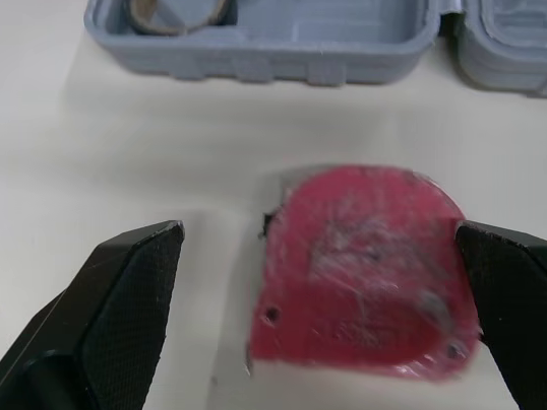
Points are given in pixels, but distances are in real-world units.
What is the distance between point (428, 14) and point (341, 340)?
0.102 metres

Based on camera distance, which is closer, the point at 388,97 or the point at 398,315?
the point at 398,315

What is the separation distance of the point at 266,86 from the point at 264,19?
0.026 meters

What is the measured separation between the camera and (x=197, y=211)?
130 millimetres

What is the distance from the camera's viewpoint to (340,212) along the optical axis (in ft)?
0.348

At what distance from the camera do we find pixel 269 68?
133 mm

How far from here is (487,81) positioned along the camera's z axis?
0.128 m

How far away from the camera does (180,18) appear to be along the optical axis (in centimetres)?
14.7

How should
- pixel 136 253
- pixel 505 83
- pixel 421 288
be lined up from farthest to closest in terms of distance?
pixel 505 83, pixel 421 288, pixel 136 253

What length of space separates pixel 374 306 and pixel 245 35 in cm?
9.3

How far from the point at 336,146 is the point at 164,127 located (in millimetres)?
61

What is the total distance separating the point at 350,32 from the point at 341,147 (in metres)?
0.043

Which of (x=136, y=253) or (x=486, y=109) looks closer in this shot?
(x=136, y=253)

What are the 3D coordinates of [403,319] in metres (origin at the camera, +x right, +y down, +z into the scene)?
(0.031, 0.027, 0.094)

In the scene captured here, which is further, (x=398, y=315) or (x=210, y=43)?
(x=210, y=43)

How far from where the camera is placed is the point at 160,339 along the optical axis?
86 mm

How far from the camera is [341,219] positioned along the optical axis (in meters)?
0.105

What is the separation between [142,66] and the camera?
0.466ft

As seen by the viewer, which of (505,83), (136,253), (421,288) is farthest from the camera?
(505,83)

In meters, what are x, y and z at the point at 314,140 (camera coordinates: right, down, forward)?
(0.014, -0.022, 0.134)

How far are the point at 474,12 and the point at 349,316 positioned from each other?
0.326ft

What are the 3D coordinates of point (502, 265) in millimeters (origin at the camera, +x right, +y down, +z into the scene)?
(46, 12, 78)

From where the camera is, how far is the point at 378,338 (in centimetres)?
9.4
